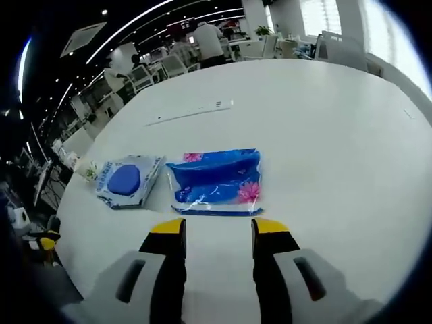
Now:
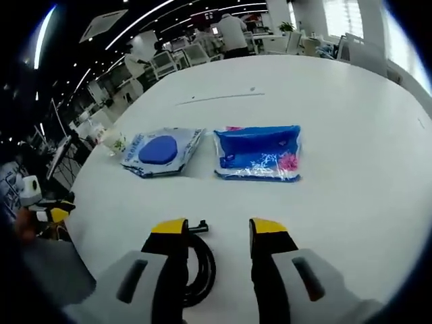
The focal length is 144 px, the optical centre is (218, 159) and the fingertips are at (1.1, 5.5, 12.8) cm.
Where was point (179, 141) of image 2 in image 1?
[141, 170]
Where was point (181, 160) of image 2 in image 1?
[141, 194]
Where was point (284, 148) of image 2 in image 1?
[245, 176]
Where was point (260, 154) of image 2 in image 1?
[218, 185]
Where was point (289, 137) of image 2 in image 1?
[250, 165]
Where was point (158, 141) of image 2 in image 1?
[123, 170]
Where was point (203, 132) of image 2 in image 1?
[162, 161]
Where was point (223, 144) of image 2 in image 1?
[177, 177]
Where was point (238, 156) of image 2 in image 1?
[195, 189]
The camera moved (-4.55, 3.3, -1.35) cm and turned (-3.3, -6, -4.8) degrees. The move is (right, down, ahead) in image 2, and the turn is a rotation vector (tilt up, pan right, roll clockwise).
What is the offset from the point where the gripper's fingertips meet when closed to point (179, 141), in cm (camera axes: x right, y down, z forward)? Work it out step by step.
In image 1: (141, 170)
Lens distortion: too large to triangulate
Estimated depth ≈ 28.9 cm
Right of the camera ≈ -8.1 cm
Down from the camera ≈ -3.8 cm
Offset = (right, down, depth) - fingertips = (-8.1, -3.8, 28.9) - (1.1, 5.5, 12.8) = (-9.2, -9.3, 16.1) cm
Is that point where the fingertips would close? no
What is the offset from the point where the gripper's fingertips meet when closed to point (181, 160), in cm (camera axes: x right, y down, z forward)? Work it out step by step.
In image 1: (141, 194)
Lens distortion: too large to triangulate
Estimated depth ≈ 23.9 cm
Right of the camera = (x - centre x) · depth / focal length = (181 - 218) · 23.9 / 144 = -6.1 cm
Down from the camera = (y - centre y) · depth / focal length = (160 - 159) · 23.9 / 144 = 0.2 cm
Offset = (right, down, depth) - fingertips = (-6.1, 0.2, 23.9) - (1.1, 5.5, 12.8) = (-7.2, -5.3, 11.1) cm
Is that point where the fingertips would close? no
